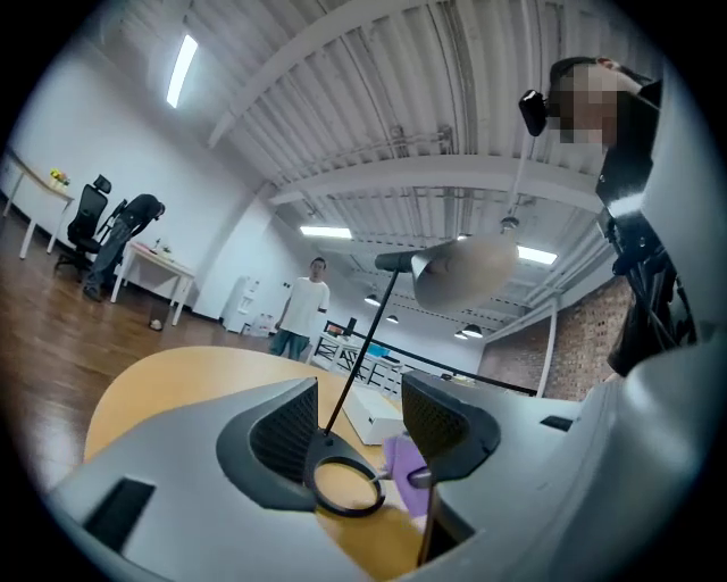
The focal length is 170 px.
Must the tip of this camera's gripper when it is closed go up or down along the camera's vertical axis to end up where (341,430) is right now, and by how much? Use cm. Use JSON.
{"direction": "down", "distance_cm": 33.3}

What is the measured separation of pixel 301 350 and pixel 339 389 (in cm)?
125.8

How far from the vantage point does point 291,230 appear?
152.01 inches

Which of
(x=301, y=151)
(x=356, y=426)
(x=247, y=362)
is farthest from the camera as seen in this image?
(x=301, y=151)

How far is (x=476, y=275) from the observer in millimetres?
207

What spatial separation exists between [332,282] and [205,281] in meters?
3.54

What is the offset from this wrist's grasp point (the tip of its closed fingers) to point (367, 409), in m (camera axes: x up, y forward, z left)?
(-0.270, 0.295, -0.009)

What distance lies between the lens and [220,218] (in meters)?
2.50

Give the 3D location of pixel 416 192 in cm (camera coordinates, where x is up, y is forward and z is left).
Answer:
(132.9, 211.4, -75.7)

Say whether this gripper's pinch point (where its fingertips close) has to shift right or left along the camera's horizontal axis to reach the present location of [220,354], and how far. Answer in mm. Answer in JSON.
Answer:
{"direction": "left", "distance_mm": 512}

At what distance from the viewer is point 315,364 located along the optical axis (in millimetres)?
3408

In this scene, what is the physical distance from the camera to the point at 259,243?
327.5cm

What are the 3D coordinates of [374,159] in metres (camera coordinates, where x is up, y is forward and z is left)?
(1.654, 1.878, -0.168)

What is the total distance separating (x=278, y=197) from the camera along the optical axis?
2.80 metres

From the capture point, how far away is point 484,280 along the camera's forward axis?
0.688 feet

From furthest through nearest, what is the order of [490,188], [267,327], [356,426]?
[267,327] → [490,188] → [356,426]

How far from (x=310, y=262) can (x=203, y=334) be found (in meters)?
3.14

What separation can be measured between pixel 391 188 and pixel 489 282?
2.48m

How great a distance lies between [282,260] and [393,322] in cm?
376.0

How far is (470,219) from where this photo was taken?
2098 mm

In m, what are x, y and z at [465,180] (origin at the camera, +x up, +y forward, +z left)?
(1.052, 1.338, -1.000)

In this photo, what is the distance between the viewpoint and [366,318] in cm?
508.6

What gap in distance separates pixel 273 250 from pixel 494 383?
16.090ft

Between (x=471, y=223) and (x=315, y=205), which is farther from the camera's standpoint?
(x=315, y=205)

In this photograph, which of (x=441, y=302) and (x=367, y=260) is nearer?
(x=441, y=302)

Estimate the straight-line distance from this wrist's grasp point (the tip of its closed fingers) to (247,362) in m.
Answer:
0.67
